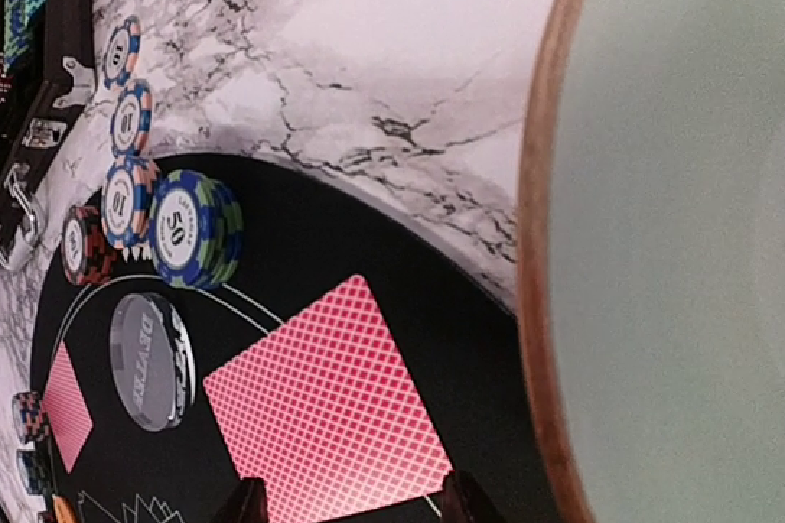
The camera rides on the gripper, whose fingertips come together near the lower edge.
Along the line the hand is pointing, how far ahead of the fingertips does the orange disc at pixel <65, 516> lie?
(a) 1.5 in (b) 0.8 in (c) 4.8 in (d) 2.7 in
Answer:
c
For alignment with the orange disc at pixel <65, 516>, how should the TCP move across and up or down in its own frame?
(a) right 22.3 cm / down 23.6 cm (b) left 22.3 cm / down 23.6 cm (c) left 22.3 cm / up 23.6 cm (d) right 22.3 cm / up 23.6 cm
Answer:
b
